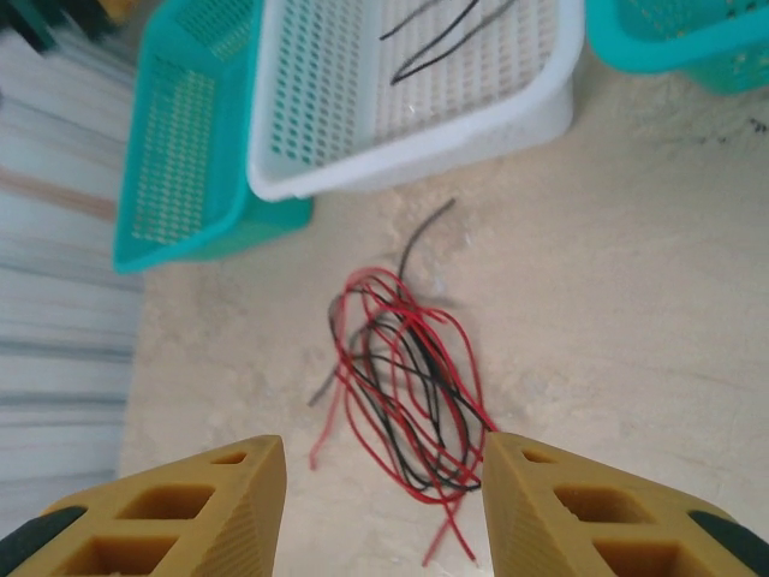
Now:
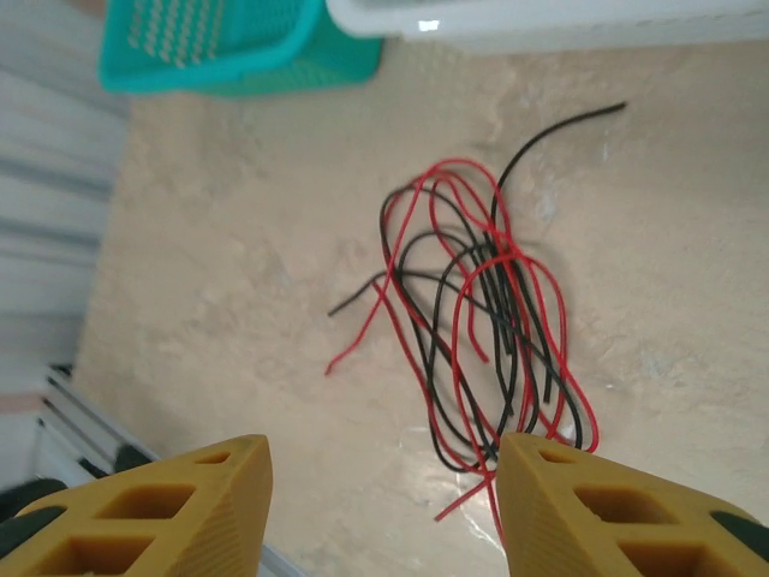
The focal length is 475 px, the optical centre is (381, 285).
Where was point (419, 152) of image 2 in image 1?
[349, 268]
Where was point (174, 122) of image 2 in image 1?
[176, 286]
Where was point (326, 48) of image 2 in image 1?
[263, 211]
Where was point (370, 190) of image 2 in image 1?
[320, 305]
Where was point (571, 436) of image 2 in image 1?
hidden
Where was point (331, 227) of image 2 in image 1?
[296, 341]
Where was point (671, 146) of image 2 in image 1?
[506, 224]
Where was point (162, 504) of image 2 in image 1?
on the gripper
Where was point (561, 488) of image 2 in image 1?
on the gripper
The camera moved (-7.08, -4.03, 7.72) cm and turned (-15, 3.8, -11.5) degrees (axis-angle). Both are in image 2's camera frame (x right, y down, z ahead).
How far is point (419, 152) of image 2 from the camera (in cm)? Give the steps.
Same point in image 1: (349, 268)
Lens distortion: small
Corrected for the turn = (349, 268) rotated by (15, -3.8, 11.5) degrees = (332, 130)
Shift in x = 332 - 419 = -87 px
Pixels from centre = 332 - 381 = -49 px
Depth = (focal length * move right - pixels from centre * move ahead) / shift = (475 * (-7.08) - (-49) * 7.72) / (-87) = (-3363 - (-378.28)) / (-87) = -2984.72 / (-87) = 34.3 cm
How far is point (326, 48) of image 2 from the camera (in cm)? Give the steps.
Same point in image 1: (263, 211)
Lens distortion: small
Corrected for the turn = (263, 211) rotated by (15, -3.8, 11.5) degrees = (249, 44)
Shift in x = 249 - 326 = -77 px
Pixels from centre = 249 - 381 = -132 px
Depth = (focal length * move right - pixels from centre * move ahead) / shift = (475 * (-7.08) - (-132) * 7.72) / (-77) = (-3363 - (-1019.04)) / (-77) = -2343.96 / (-77) = 30.4 cm
